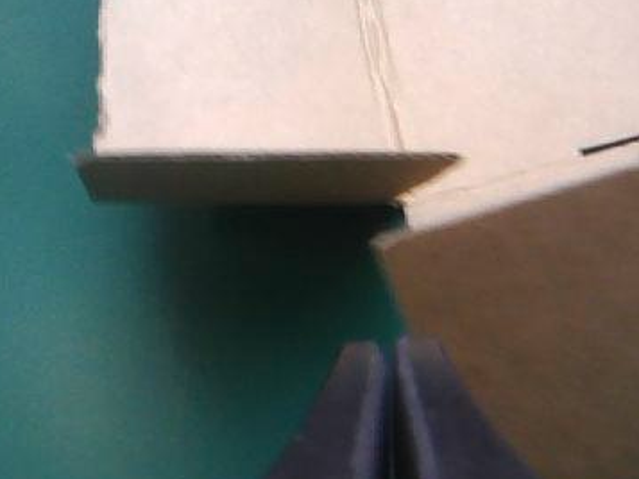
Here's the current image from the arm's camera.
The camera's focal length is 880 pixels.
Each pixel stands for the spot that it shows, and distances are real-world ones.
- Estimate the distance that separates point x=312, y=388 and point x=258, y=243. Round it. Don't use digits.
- Six centimetres
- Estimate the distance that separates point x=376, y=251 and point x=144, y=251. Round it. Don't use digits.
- Nine centimetres
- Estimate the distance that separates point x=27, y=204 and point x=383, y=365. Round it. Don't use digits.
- Twenty-six centimetres
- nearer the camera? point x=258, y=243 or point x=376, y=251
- Point x=376, y=251
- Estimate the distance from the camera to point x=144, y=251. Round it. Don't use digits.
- Thirty-one centimetres
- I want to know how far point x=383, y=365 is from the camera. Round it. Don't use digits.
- Eleven centimetres
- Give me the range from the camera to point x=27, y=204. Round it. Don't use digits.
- Thirty-four centimetres
